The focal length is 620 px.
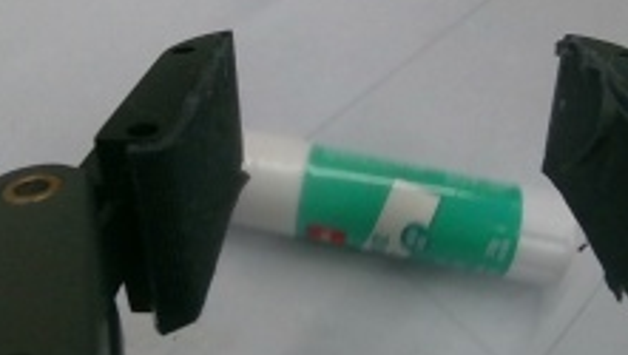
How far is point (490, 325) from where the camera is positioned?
0.16 meters

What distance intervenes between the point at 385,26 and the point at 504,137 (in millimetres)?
60

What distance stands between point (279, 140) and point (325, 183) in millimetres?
18

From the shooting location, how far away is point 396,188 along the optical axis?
0.511 feet

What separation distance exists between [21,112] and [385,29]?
0.12 m

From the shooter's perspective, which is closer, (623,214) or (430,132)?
(623,214)

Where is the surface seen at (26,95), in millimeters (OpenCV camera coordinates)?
(-90, -26, 199)

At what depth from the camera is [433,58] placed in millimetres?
211

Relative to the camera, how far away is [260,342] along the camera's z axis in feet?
0.53

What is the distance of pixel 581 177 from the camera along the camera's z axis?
102mm

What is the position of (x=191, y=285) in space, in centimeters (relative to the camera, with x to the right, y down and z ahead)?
(-1.7, 1.5, 8.9)

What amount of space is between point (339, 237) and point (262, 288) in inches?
1.02

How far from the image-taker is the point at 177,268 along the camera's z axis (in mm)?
87

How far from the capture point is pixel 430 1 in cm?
22.5

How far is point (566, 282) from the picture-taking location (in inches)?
6.70

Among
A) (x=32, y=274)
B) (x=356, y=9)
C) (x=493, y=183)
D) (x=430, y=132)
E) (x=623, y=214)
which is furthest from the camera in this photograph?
(x=356, y=9)

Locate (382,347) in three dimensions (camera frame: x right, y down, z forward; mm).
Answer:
(18, 44, 161)

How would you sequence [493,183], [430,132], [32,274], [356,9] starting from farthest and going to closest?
[356,9] → [430,132] → [493,183] → [32,274]

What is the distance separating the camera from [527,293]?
16.9 cm

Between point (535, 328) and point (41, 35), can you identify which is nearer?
point (535, 328)

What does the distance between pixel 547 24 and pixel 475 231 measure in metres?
0.11

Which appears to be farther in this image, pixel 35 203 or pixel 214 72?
pixel 214 72

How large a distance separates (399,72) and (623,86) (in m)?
0.12
